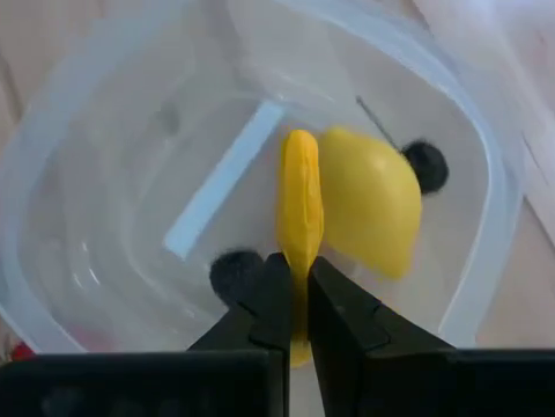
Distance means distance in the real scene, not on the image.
Euclidean distance the spot at pixel (445, 335) to the spot at pixel (80, 45): 22.7 centimetres
the spot at pixel (315, 240) observed depth: 10.0 centimetres
distance the spot at pixel (479, 333) to the spot at pixel (73, 261): 18.7 centimetres
viewer distance to the spot at pixel (479, 333): 17.0 centimetres
